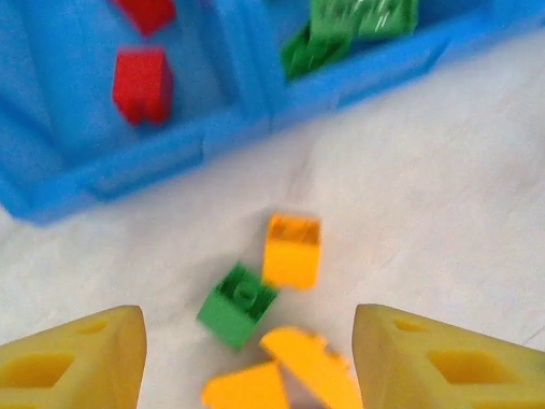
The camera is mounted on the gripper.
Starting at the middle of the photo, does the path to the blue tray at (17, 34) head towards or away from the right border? away from
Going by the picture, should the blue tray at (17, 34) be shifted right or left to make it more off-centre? left
